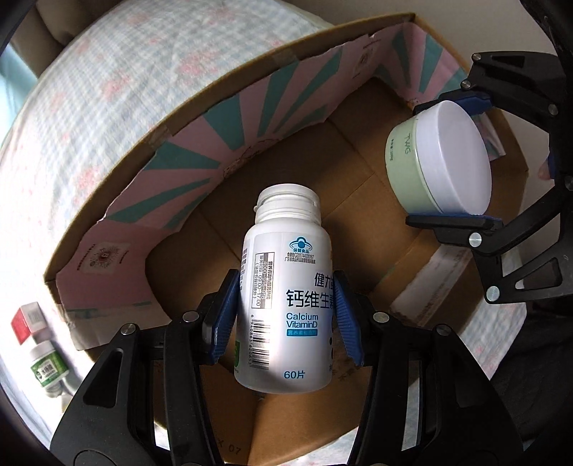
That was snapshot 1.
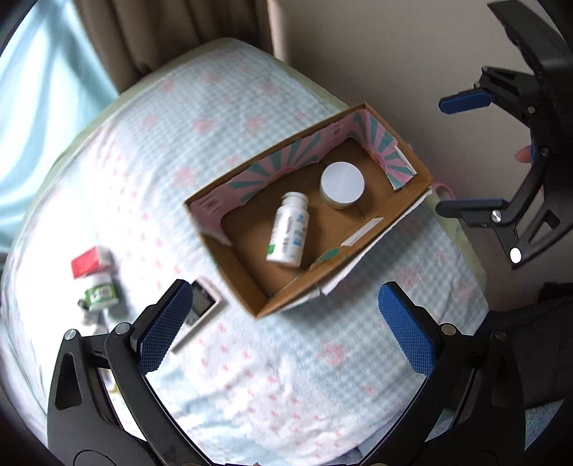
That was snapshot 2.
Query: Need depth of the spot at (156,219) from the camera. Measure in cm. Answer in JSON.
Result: {"result_cm": 35.8}
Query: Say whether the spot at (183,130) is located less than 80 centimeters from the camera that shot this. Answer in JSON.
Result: {"result": true}
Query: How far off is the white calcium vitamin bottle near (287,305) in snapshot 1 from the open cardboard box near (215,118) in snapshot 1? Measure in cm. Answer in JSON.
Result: {"result_cm": 8.9}
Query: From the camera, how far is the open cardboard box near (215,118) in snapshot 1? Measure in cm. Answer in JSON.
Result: {"result_cm": 9.2}
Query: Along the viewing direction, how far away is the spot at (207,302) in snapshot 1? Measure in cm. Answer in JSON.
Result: {"result_cm": 9.0}
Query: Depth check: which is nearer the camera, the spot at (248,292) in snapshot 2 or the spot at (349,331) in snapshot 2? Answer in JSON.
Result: {"result": "spot at (248,292) in snapshot 2"}
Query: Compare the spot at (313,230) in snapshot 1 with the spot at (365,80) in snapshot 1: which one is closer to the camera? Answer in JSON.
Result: {"result": "spot at (313,230) in snapshot 1"}
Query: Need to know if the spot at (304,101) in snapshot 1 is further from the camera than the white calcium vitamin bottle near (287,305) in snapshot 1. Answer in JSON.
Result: {"result": true}
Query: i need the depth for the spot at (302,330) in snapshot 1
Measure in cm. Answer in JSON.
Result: {"result_cm": 8.4}
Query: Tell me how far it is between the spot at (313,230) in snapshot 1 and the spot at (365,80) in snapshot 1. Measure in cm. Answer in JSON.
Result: {"result_cm": 16.9}
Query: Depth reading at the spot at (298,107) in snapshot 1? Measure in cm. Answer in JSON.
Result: {"result_cm": 13.5}
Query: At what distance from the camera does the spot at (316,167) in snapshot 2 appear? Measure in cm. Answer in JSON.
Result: {"result_cm": 38.5}
